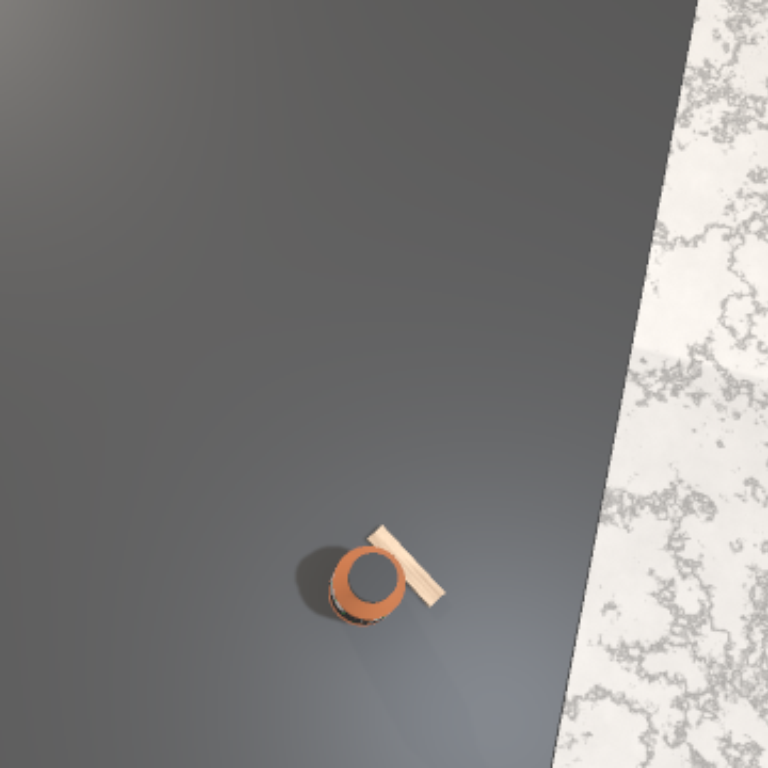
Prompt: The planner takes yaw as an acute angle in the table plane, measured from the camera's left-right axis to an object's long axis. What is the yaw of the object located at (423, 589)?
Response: 46 degrees

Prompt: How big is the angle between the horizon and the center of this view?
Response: 74 degrees

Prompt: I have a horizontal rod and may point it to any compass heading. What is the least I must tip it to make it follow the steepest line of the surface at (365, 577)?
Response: 0 degrees

